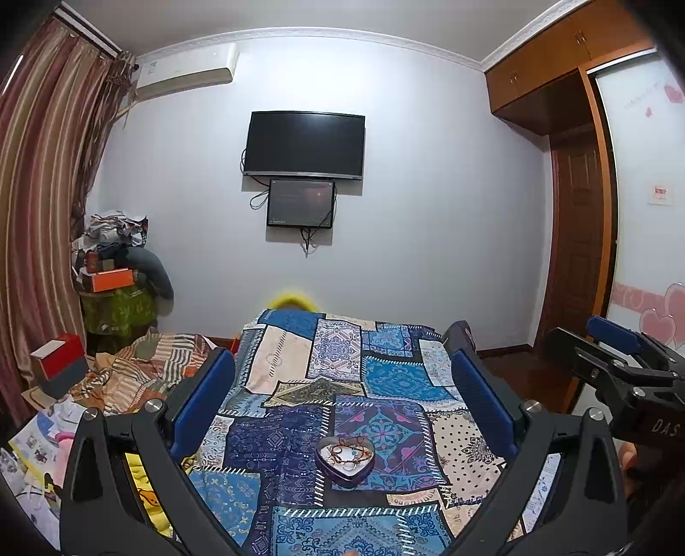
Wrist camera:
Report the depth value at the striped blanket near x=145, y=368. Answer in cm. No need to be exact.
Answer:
Roughly 79 centimetres.
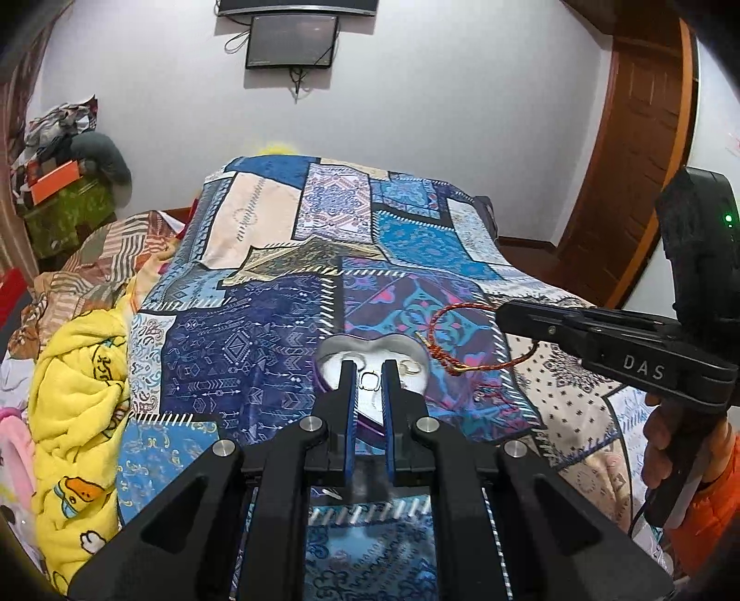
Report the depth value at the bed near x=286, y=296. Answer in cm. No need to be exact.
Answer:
Roughly 30 centimetres.
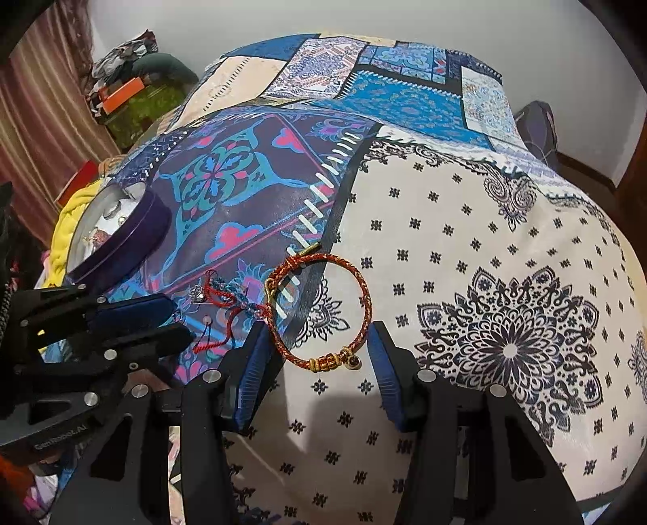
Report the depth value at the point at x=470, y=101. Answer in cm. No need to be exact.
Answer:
Roughly 34 centimetres.
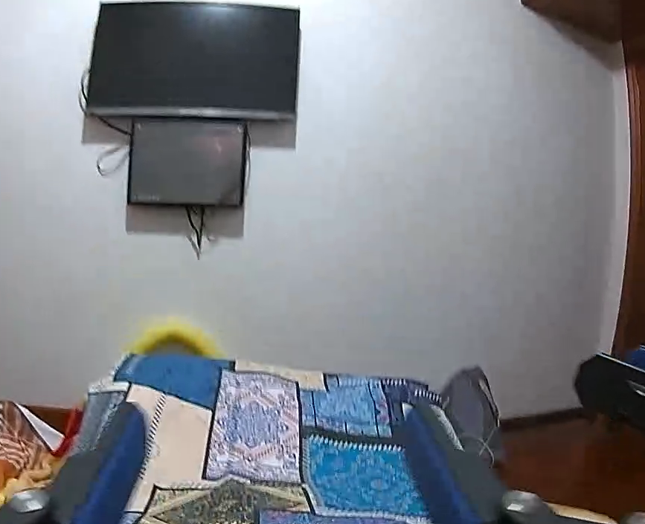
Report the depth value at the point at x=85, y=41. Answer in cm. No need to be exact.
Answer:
Roughly 138 centimetres.
